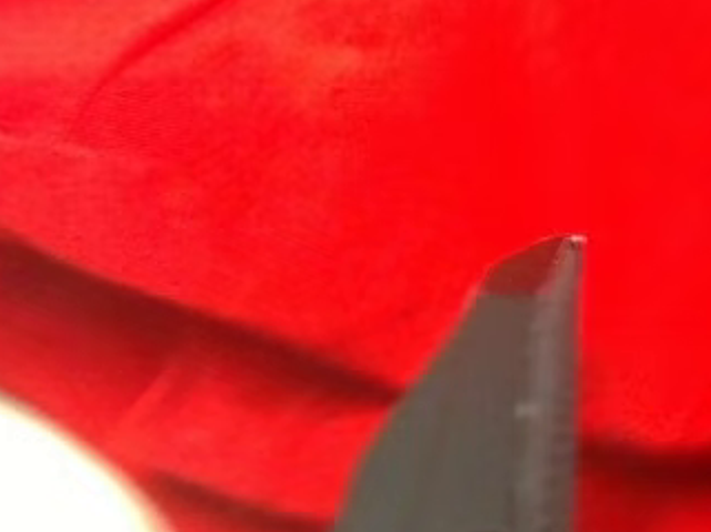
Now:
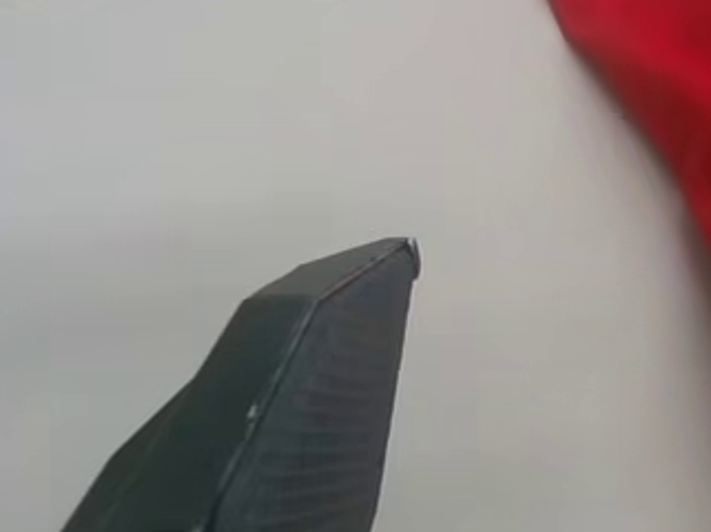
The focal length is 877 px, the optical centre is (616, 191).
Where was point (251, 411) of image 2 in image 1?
on the gripper
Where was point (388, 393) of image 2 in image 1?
on the gripper
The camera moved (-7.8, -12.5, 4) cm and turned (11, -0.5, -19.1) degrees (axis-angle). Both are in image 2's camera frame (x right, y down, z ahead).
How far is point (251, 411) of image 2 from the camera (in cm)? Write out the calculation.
Same point in image 1: it moves with the camera, so can't triangulate
Depth by eye ≈ 6.2 cm
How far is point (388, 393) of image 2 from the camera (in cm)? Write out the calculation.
Same point in image 1: it moves with the camera, so can't triangulate
Depth by eye ≈ 8.9 cm
